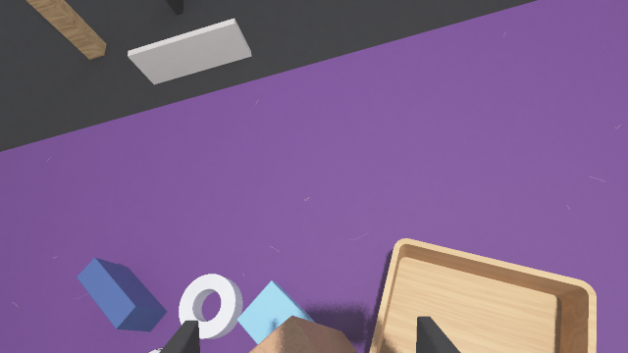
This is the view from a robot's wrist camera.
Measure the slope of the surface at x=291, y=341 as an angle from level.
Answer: 0 deg.
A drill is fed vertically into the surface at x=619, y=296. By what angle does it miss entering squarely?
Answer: 0 deg.
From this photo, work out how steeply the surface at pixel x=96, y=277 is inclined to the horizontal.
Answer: 0 deg.
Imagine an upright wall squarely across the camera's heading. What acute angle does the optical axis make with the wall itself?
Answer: 29 deg.
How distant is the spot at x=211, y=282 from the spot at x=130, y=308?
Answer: 8 centimeters.
